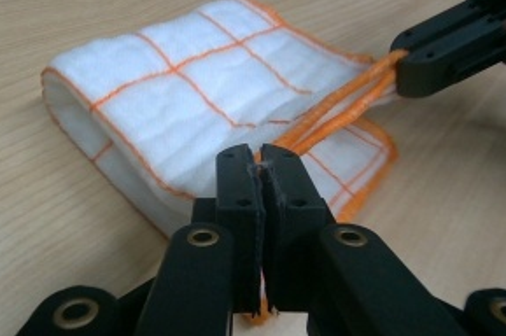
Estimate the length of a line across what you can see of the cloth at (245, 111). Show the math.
Real span ≈ 14.0 cm
Endpoints: (62, 128), (376, 100)
Apparent span = sqrt((376 - 62)^2 + (128 - 100)^2) = 315 px
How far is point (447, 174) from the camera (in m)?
0.227
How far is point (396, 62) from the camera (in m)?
0.166
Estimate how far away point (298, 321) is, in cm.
15.2
